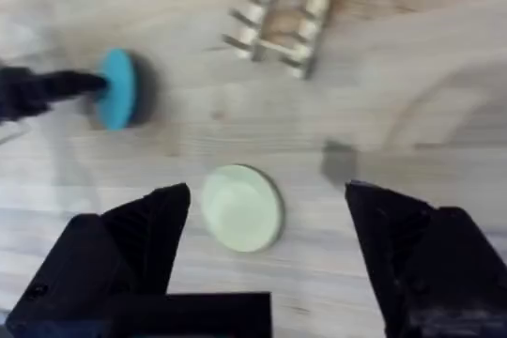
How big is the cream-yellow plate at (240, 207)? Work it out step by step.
Real size ≈ 11.7 cm
Edges: (242, 164), (242, 252)
Apparent size = 252 - 164 = 88 px
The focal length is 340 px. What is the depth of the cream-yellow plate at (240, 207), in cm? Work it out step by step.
Distance = focal length × real size / apparent size = 340 × 11.7 / 88 = 45.2 cm
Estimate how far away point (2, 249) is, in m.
0.700
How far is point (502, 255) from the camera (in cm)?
34.1
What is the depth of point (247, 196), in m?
0.446
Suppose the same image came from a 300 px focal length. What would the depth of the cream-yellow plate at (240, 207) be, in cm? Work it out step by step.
Distance = focal length × real size / apparent size = 300 × 11.7 / 88 = 39.9 cm
